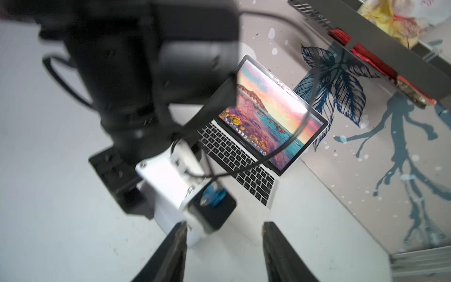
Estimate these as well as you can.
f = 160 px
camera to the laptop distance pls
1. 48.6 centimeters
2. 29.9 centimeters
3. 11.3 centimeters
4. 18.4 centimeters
1. 48.6 centimeters

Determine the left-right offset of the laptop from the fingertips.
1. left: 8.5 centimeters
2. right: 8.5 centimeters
2. right: 8.5 centimeters

